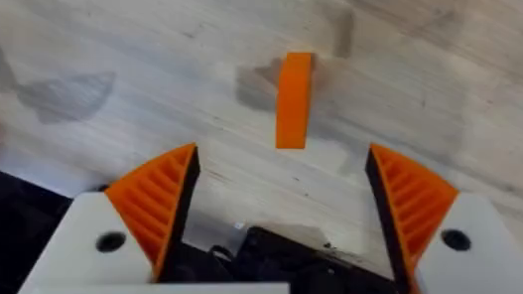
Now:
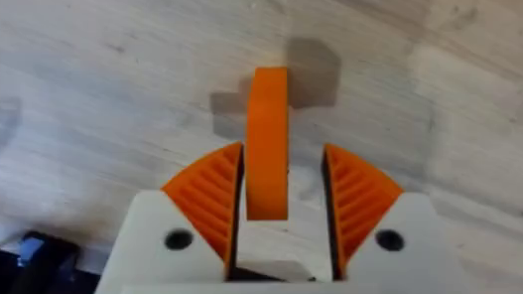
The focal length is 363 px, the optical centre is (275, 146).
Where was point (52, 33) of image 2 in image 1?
[146, 24]
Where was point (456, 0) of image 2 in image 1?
[437, 4]
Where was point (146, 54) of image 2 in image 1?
[209, 40]
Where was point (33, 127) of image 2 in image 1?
[121, 95]
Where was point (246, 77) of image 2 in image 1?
[279, 58]
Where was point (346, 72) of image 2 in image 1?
[356, 57]
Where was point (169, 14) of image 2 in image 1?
[228, 11]
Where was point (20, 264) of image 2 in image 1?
hidden
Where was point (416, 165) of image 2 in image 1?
[413, 138]
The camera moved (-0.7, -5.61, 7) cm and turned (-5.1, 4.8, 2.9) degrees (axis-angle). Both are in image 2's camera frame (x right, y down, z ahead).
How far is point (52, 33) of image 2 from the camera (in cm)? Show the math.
Same point in image 1: (146, 24)
Lens distortion: small
With the camera's turn undone = (146, 24) rotated by (5.1, -4.8, -2.9) degrees = (98, -10)
Shift in x = 98 - 52 = 46 px
Pixels from centre = 98 - 275 = -177 px
Depth = (focal length · move right - pixels from centre · move ahead) / shift = (363 · (-0.7) - (-177) · 7) / 46 = (-254.1 - (-1239)) / 46 = 984.9 / 46 = 21.4 cm
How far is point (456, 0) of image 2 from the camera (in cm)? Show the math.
Same point in image 1: (437, 4)
Lens distortion: small
With the camera's turn undone = (437, 4) rotated by (5.1, -4.8, -2.9) degrees = (399, -37)
Shift in x = 399 - 456 = -57 px
Pixels from centre = 399 - 275 = 124 px
Depth = (focal length · move right - pixels from centre · move ahead) / shift = (363 · (-0.7) - 124 · 7) / (-57) = (-254.1 - 868) / (-57) = -1122.1 / (-57) = 19.7 cm
